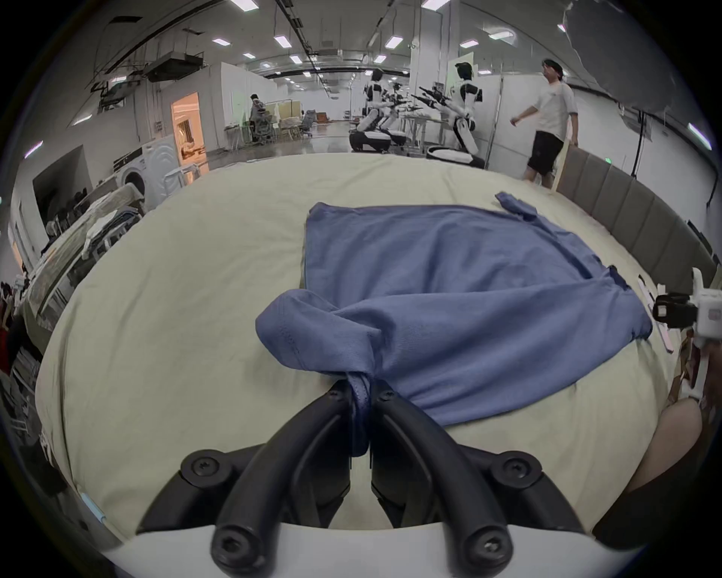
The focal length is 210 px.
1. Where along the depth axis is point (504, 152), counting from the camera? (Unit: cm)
224.6 cm.
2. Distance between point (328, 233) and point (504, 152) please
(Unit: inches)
137.8 in.
